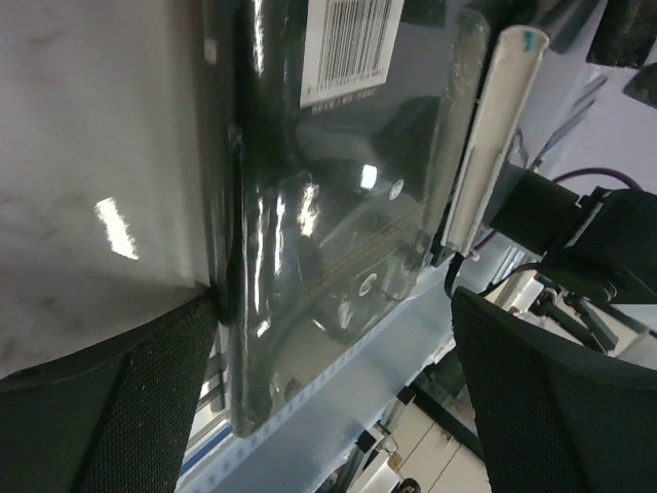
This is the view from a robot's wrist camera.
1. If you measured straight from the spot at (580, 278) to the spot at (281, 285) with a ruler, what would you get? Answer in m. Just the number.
0.264
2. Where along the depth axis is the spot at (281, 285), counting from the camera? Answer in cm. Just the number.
14.1
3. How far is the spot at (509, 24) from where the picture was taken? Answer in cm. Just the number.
15.7
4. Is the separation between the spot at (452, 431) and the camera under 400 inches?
yes
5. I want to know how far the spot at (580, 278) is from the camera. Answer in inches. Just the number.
12.0
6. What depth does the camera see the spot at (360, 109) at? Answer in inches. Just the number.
4.6
